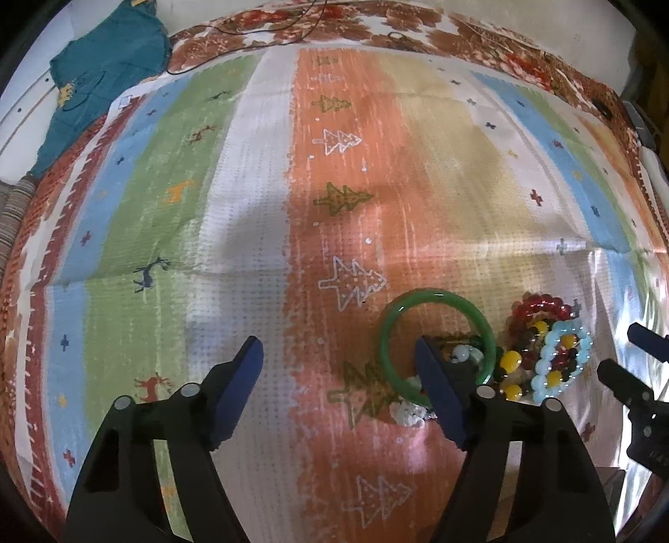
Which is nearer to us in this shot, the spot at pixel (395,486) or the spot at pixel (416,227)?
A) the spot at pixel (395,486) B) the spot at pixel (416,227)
A)
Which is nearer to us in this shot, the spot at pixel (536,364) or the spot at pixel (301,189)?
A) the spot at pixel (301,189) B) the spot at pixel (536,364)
B)
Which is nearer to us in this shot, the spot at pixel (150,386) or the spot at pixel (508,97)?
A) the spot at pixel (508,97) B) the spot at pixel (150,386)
B)
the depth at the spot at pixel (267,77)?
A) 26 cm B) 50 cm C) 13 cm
A)
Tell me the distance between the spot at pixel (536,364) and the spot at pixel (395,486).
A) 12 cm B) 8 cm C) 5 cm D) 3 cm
A)
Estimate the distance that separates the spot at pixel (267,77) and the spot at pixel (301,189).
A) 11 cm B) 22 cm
B)
